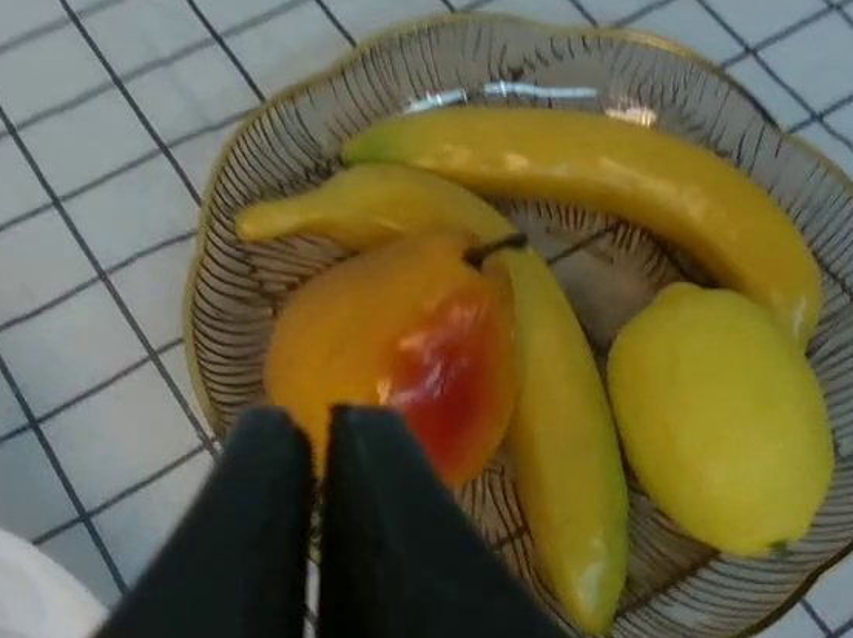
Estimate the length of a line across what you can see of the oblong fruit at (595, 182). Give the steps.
Actual span ≈ 15.6 cm
Edge pixels: (421, 112), (820, 273)
Span in pixels = sqrt((820 - 421)^2 + (273 - 112)^2) = 430 px
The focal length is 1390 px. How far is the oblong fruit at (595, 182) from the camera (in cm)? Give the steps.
Depth = focal length * actual span / span in pixels = 1390 * 15.6 / 430 = 50.4 cm
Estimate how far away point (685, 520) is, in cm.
44.1
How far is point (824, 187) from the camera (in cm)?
52.7
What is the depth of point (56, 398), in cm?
49.7
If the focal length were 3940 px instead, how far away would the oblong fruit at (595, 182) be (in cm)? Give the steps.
Depth = focal length * actual span / span in pixels = 3940 * 15.6 / 430 = 142.9 cm
